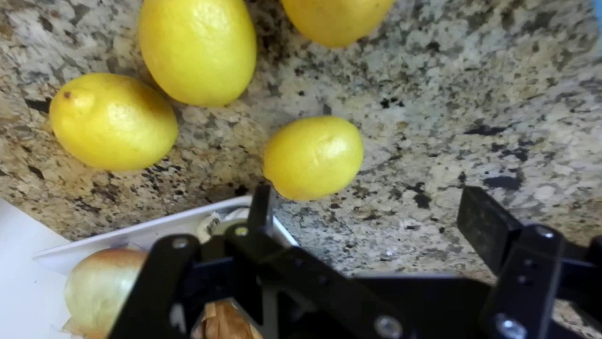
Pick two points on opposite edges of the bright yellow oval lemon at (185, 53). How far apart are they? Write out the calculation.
Real size ≈ 5.5 cm
Edges: (141, 53), (256, 53)
Apparent size = 256 - 141 = 115 px
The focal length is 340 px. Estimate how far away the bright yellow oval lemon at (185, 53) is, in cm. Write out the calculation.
Distance = focal length · real size / apparent size = 340 · 5.5 / 115 = 16.3 cm
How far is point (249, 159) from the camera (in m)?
0.283
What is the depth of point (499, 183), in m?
0.288
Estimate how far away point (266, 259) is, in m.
0.094
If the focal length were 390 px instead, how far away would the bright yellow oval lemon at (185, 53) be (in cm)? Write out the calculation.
Distance = focal length · real size / apparent size = 390 · 5.5 / 115 = 18.7 cm
